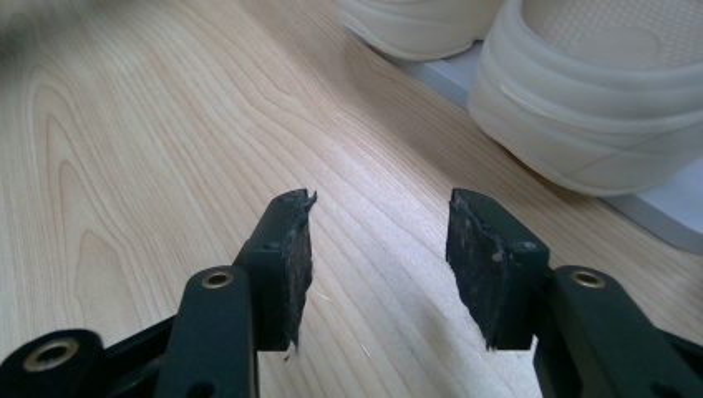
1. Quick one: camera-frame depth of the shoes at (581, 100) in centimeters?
10.9
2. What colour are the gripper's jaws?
Black
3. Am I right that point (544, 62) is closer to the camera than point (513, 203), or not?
yes
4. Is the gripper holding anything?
No, there is nothing between its jaws.
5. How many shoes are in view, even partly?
Two
